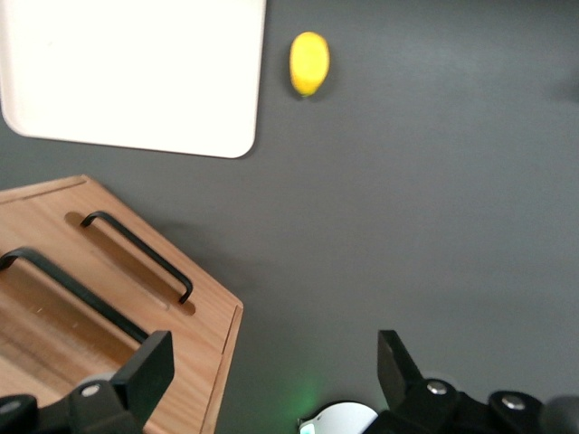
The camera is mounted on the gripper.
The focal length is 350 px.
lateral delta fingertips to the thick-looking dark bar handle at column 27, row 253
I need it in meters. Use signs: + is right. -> -0.230
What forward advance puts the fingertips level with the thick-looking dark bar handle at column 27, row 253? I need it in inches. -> 6.1
